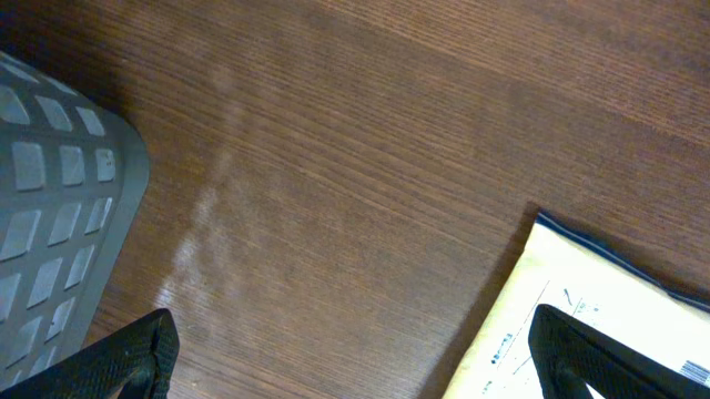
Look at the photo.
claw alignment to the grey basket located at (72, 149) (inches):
5 left / 1 up
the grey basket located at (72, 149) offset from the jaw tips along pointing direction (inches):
4
